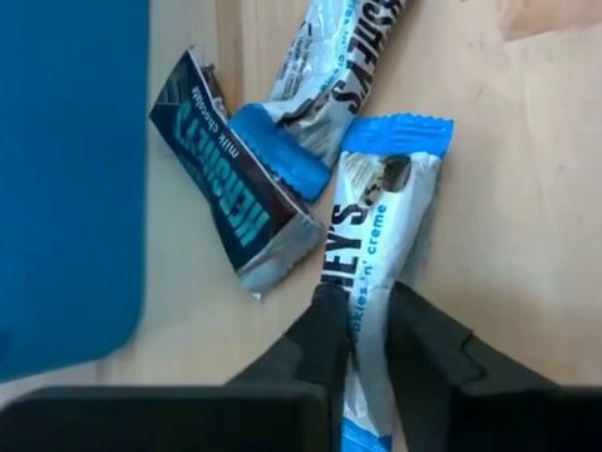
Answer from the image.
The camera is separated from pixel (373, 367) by 9.8 cm.
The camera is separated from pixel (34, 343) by 10.2 cm.
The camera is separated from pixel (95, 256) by 12.4 cm.
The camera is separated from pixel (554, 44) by 11.4 cm.
